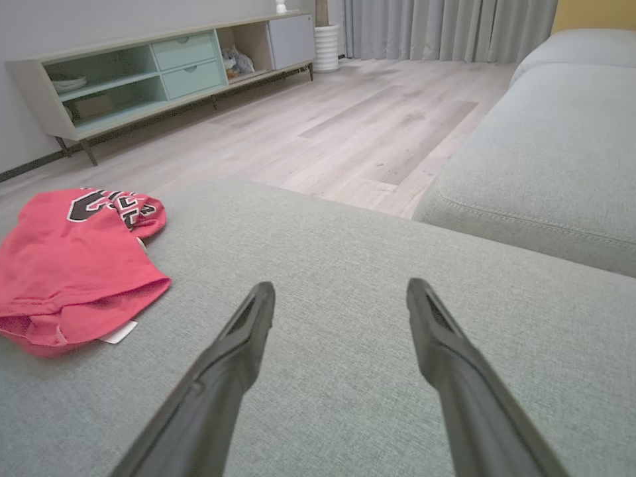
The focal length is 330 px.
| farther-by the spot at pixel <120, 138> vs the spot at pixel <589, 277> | 1891 mm |
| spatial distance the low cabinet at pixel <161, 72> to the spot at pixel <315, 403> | 2237 mm |
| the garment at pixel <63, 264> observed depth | 341 mm |
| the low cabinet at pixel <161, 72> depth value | 1974 mm |
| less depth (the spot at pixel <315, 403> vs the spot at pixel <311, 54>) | The spot at pixel <315, 403> |
